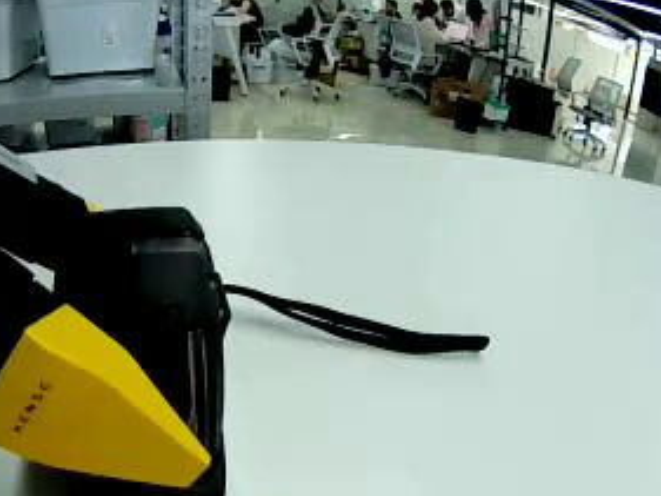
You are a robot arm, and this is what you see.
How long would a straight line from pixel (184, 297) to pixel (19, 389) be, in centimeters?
4.9
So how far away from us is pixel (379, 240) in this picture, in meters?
0.335
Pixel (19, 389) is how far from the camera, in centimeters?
7.1
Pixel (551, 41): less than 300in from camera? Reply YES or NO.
YES
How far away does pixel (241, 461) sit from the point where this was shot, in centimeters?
16.2
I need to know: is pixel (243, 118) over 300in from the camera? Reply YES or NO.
NO
